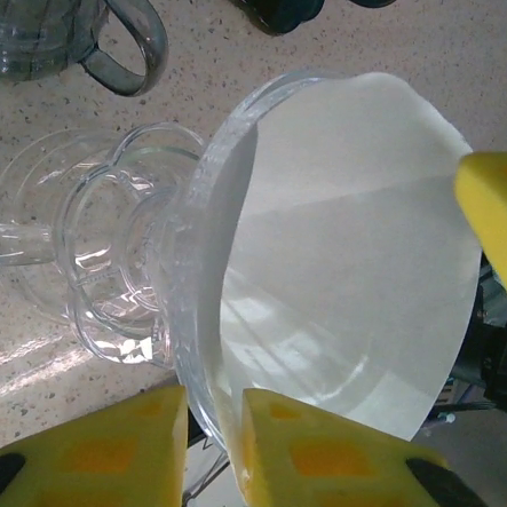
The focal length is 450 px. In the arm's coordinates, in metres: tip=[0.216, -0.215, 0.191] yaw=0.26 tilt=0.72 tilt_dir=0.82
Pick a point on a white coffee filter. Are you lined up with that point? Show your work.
White coffee filter: at (357, 236)
Where the gripper would land if lowered vertically: (214, 410)
Offset right in the image ~ 0.071 m
Offset up in the image ~ 0.031 m
Image right, in the arm's axes = (cos(yaw), sin(yaw)) = (cos(0.26), sin(0.26)) = (0.966, 0.257)
Image up, in the arm's axes = (-sin(yaw), cos(yaw)) = (-0.257, 0.966)
Move = offset right * image right + offset up * image up = 0.071 * (0.966, 0.257) + 0.031 * (-0.257, 0.966) = (0.061, 0.048) m
New position = tip + move = (0.216, -0.215) + (0.061, 0.048) = (0.277, -0.167) m
Distance to move = sqrt(0.061**2 + 0.048**2) = 0.078 m
Lined up (within 0.02 m)? 0.078 >= 0.02, so no
